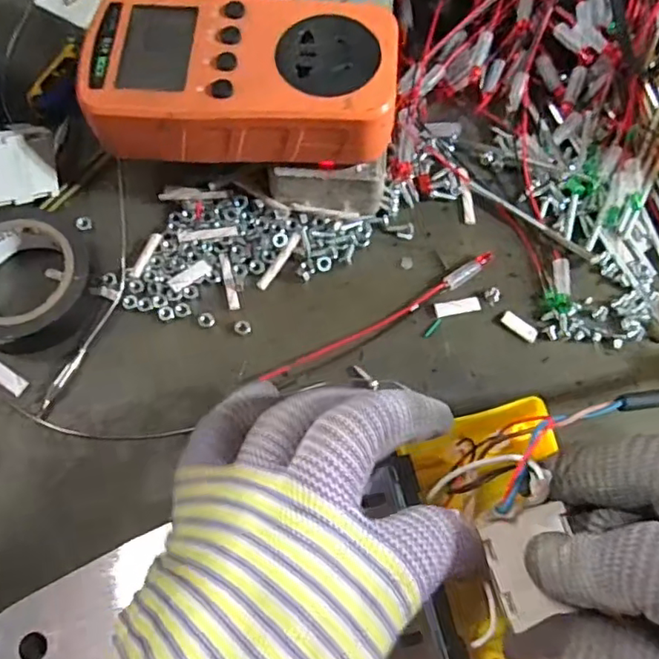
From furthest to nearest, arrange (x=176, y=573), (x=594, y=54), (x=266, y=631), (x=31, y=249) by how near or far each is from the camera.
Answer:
(x=594, y=54) > (x=31, y=249) > (x=176, y=573) > (x=266, y=631)

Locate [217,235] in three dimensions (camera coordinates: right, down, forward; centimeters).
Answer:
(-5.4, -4.5, 27.6)

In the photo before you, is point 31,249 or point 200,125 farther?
point 31,249

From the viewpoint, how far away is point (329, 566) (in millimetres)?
158

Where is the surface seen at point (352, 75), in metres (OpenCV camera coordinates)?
(0.009, -0.101, 0.233)

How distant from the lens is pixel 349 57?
236mm

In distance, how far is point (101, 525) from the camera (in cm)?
23.1

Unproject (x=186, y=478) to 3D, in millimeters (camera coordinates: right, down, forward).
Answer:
(-50, 52, 196)

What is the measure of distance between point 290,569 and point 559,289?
19.0cm

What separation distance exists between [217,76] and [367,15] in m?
0.07

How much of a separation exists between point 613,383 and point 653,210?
9.6 centimetres

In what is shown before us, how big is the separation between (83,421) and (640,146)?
11.83 inches

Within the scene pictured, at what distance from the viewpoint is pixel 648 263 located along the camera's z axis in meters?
0.28

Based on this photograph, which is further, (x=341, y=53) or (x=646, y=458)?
(x=341, y=53)

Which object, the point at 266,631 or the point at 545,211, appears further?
the point at 545,211

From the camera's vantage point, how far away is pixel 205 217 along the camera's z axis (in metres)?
0.28

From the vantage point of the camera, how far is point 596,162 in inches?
11.71

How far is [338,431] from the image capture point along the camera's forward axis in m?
0.17

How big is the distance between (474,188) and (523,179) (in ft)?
0.09

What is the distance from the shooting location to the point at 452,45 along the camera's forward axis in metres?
0.32

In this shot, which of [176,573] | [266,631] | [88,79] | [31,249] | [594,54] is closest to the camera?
[266,631]

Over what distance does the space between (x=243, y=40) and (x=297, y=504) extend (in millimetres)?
185

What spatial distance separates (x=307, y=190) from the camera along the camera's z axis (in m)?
0.27
